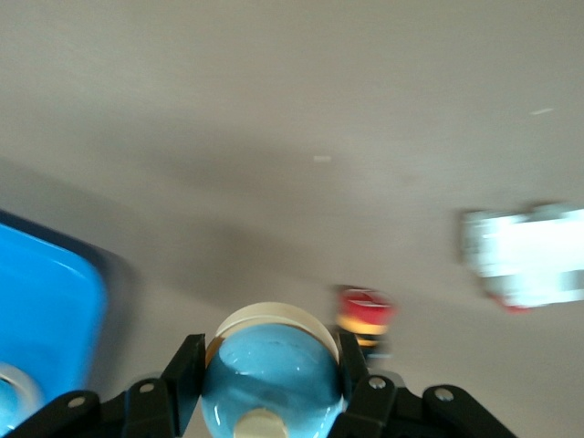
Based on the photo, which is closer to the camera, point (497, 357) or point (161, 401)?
point (161, 401)

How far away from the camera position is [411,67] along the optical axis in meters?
0.264

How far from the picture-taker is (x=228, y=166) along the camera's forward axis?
0.288 m

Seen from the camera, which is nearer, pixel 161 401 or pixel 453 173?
pixel 161 401

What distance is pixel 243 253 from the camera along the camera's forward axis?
0.299m

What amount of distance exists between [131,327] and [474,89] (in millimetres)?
348

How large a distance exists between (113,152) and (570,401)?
43.7 cm

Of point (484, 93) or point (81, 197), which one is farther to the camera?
point (81, 197)

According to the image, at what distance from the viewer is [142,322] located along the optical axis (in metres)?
0.318

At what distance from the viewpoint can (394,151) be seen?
10.82 inches

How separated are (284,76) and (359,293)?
0.597ft

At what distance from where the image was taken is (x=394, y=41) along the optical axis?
26.2 centimetres

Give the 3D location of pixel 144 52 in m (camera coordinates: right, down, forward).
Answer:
(-0.119, -0.134, 0.280)

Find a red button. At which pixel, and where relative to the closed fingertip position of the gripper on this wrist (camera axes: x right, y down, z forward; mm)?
[366,315], offset (66, 12, 103)

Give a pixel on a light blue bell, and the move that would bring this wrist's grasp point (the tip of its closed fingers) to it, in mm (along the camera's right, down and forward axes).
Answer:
(268,380), offset (2, -2, -37)

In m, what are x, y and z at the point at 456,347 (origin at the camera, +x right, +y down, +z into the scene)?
(0.138, 0.107, 0.297)

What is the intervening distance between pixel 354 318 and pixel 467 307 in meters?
0.101

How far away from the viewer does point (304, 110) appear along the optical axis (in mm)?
276

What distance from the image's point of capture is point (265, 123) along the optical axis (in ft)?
0.920
